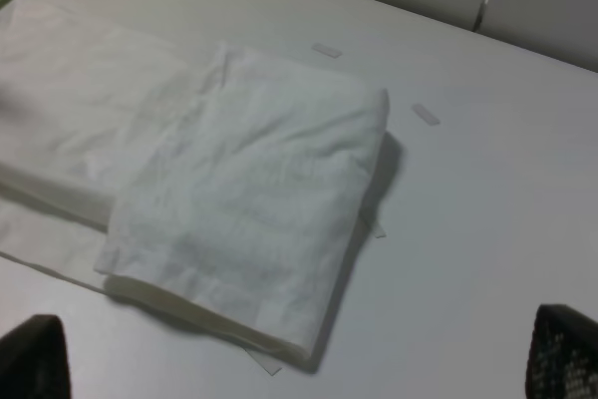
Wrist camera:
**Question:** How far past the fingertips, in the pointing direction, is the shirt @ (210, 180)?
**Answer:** 10.6 inches

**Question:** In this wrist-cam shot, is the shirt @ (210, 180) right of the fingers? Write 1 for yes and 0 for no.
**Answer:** 0

